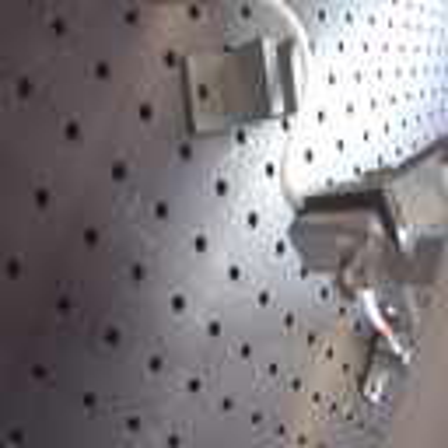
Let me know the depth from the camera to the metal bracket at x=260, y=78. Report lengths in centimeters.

16.8

